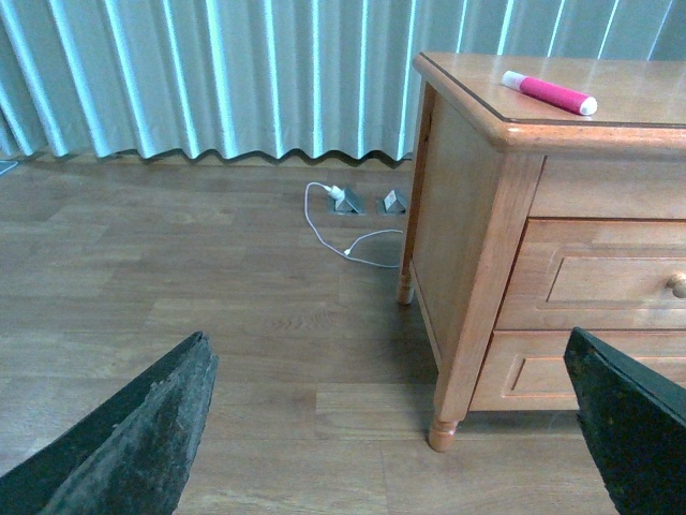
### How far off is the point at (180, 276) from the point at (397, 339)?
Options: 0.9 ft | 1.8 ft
1.8 ft

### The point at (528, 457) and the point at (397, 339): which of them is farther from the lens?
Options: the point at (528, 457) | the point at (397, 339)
the point at (397, 339)

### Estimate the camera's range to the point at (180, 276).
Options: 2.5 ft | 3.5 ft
3.5 ft

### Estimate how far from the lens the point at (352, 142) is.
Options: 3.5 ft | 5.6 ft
5.6 ft

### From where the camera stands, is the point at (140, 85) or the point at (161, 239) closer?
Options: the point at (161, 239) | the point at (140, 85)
the point at (161, 239)

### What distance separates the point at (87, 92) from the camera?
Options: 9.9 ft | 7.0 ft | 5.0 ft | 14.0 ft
5.0 ft

